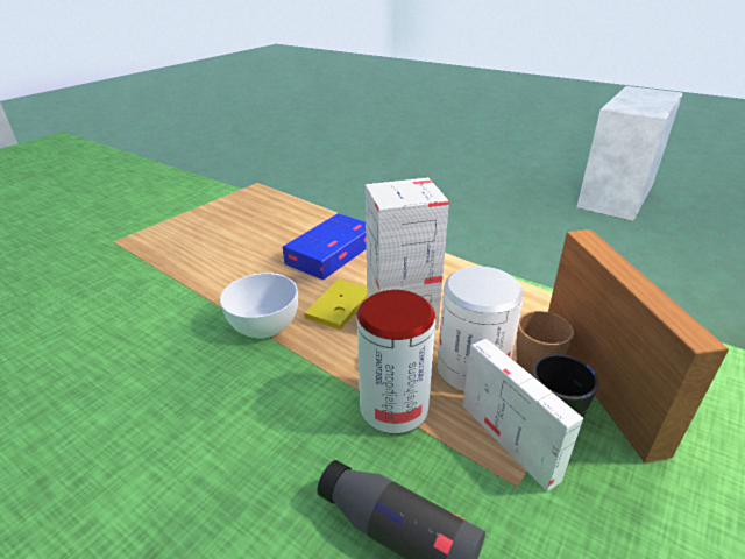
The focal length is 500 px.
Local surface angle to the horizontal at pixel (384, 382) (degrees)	90
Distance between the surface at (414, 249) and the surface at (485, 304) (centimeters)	10.6
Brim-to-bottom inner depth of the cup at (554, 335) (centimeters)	5.1
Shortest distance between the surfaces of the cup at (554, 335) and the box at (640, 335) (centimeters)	1.1
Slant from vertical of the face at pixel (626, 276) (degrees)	90
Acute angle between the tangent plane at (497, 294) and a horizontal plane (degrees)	0
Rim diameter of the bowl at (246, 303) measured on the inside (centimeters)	8.4
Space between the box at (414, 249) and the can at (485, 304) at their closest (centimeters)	3.5
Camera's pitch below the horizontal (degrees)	34
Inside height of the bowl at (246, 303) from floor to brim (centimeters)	4.0
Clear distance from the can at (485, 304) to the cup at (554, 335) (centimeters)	0.6
